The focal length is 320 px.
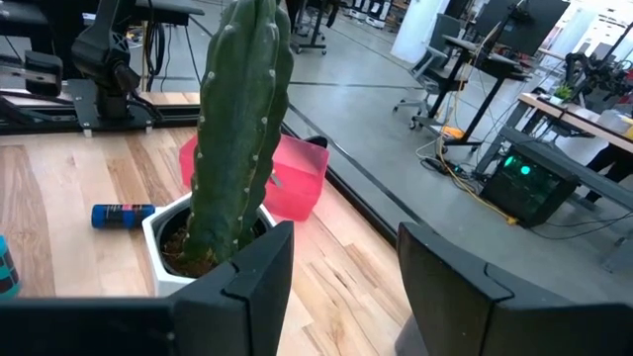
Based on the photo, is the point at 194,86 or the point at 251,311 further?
the point at 194,86

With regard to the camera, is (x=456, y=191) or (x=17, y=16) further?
(x=456, y=191)

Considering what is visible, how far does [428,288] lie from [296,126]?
2.916 meters

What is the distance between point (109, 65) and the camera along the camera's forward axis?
0.562 m

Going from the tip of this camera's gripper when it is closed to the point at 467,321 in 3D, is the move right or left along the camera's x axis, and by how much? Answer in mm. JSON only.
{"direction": "right", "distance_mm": 20}

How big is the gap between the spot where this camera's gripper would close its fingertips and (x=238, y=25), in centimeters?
17.0

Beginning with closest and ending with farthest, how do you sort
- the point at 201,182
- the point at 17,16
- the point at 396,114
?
the point at 201,182
the point at 17,16
the point at 396,114

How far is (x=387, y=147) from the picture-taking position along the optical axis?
3.083 meters

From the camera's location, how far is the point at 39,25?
0.858 metres

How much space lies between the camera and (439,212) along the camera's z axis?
242.4 cm

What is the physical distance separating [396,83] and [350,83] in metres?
0.868

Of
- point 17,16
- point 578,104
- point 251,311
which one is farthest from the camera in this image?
point 578,104

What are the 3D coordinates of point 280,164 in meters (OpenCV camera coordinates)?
(-0.080, -0.032, 0.716)

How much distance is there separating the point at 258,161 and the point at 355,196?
1.451ft

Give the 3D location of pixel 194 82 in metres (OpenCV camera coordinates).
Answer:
(-1.152, -0.913, 3.028)

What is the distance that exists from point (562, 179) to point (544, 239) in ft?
1.631

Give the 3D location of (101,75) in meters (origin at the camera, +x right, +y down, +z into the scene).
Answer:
(-0.382, -0.184, 0.566)

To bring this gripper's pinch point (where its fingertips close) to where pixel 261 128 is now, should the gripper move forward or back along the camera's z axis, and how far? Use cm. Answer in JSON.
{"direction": "forward", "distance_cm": 12.9}

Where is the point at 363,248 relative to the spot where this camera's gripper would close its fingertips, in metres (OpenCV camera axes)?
(0.074, 0.107, 0.470)

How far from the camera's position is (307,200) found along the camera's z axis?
56.2 cm

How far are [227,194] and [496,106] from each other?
3.670m

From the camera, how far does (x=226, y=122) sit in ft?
0.779

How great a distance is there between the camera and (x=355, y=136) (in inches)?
121.23

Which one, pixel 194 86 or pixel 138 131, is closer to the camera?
pixel 138 131

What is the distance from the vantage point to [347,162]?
2.639 m

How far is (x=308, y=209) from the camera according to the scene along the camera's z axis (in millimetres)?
577

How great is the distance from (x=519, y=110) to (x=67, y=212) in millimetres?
3141
